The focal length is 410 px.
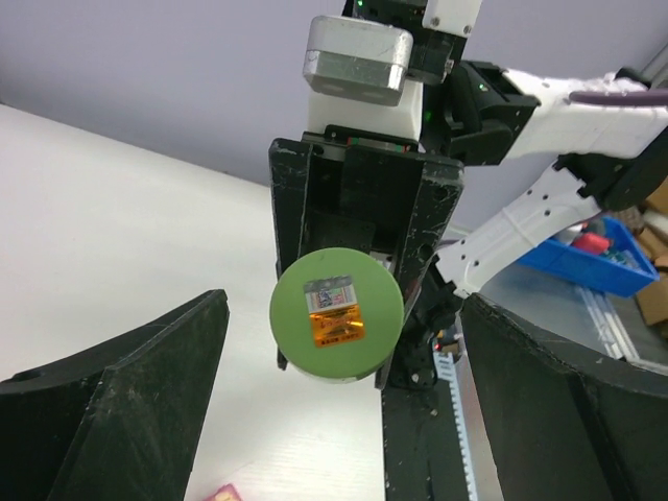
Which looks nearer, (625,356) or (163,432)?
(163,432)

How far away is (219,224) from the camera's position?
667 millimetres

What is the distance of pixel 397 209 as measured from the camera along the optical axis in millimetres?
228

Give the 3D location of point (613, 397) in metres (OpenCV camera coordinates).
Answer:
(0.044, 0.024, 0.065)

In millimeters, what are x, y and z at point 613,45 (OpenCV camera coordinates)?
(432, -324, 635)

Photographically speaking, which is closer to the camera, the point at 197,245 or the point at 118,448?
the point at 118,448

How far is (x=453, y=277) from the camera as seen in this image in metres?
0.529

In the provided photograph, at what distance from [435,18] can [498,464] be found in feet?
0.530

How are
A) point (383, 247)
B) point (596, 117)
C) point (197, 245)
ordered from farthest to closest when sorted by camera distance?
point (197, 245)
point (596, 117)
point (383, 247)

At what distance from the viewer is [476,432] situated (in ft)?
1.924

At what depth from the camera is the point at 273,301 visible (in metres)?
0.150

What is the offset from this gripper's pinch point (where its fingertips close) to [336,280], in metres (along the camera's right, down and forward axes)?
(-0.002, -0.008, 0.004)

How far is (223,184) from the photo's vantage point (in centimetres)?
73.2

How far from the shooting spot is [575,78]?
0.673 meters

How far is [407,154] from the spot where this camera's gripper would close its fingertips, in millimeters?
93

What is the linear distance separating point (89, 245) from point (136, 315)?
129mm

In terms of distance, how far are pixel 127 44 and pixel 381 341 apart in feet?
2.384

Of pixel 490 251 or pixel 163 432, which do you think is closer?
pixel 163 432

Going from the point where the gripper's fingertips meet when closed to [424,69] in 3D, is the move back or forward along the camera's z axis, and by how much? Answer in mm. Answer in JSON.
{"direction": "forward", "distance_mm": 18}

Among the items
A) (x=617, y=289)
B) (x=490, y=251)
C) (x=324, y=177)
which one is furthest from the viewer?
(x=617, y=289)

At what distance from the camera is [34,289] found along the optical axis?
0.490m

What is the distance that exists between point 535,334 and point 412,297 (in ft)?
0.397

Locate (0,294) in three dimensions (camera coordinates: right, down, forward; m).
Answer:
(-0.397, 0.051, 0.472)

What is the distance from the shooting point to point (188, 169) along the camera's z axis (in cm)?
72.3

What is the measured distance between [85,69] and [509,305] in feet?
2.881

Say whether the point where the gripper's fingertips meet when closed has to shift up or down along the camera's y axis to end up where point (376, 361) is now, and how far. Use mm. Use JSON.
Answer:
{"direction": "down", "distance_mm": 20}

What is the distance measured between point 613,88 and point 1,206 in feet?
2.419
